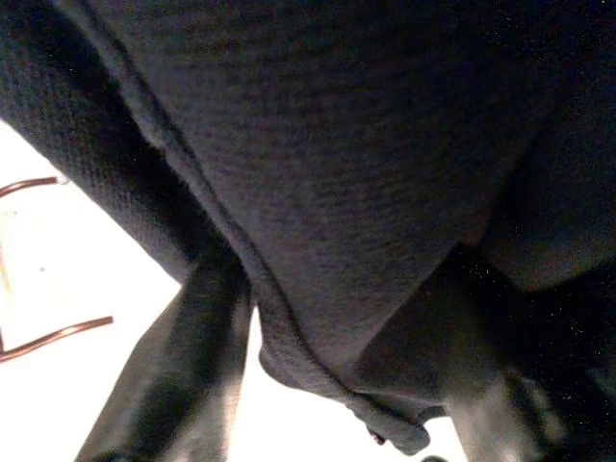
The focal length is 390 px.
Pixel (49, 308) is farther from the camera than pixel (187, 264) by 73 centimetres.
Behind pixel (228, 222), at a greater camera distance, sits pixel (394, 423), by 7 centimetres.
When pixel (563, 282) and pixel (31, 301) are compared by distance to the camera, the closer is pixel (563, 282).
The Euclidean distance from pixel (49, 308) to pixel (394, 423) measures 91 centimetres.
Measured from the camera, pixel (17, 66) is 5 centimetres away.
